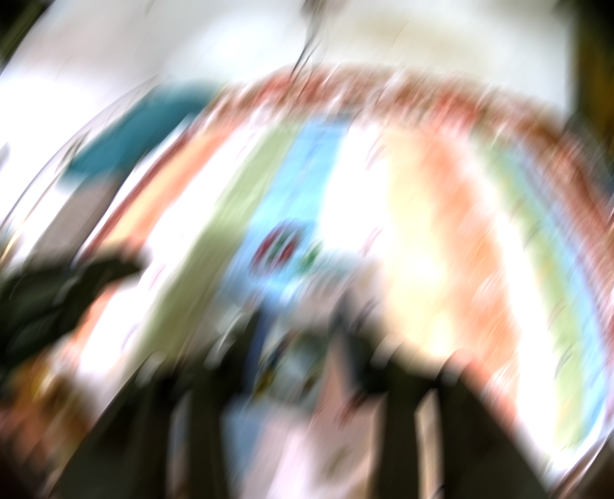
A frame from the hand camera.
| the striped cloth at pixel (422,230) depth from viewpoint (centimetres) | 33.0 |
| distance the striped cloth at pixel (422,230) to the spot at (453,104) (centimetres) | 62.2 |
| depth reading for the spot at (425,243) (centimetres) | 31.4 |
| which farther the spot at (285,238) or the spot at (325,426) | spot at (285,238) |
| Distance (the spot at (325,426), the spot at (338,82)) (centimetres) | 98.4 |
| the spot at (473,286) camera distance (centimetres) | 26.5 |
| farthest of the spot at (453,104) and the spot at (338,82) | spot at (338,82) |
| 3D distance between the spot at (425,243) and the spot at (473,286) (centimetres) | 9.5 |
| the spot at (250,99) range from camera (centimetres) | 78.0 |
